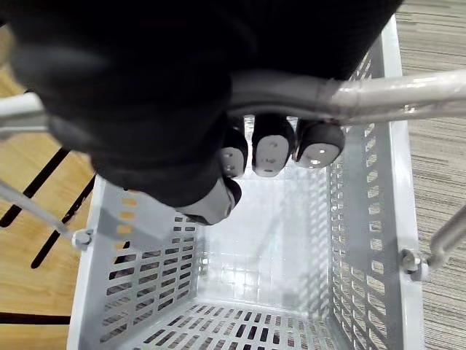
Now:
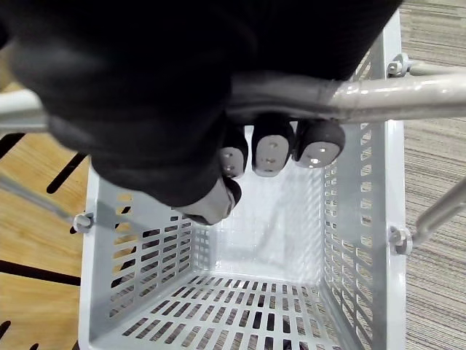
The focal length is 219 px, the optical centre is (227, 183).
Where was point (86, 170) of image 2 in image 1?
[47, 198]
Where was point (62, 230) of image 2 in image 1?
[24, 265]
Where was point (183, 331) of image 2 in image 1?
out of view
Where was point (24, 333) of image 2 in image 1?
out of view
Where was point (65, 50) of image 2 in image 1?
on the gripper
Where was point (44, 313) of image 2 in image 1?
out of view
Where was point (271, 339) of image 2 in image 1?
out of view
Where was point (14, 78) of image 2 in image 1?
on the gripper
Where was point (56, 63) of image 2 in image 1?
on the gripper
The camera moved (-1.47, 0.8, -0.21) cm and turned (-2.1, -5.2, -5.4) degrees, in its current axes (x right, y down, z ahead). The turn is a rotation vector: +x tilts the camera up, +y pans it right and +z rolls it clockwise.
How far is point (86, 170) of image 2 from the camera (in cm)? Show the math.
Match in image 1: (47, 198)
Lens distortion: small
Corrected for the turn = (47, 198) rotated by (2.1, 5.2, 5.4) degrees = (78, 174)
Shift in x = 78 - 86 = -8 px, too small to triangulate
Estimated depth ≈ 39.8 cm
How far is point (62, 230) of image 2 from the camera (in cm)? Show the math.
Match in image 1: (24, 265)
Lens distortion: small
Corrected for the turn = (24, 265) rotated by (2.1, 5.2, 5.4) degrees = (54, 233)
Shift in x = 54 - 62 = -8 px, too small to triangulate
Estimated depth ≈ 38.6 cm
